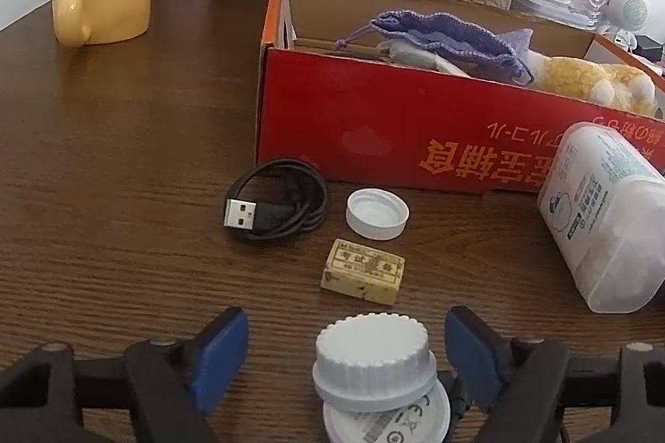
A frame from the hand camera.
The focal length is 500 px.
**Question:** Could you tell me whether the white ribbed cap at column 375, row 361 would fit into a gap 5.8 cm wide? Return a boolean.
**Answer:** True

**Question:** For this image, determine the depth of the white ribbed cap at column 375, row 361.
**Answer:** 13.6 cm

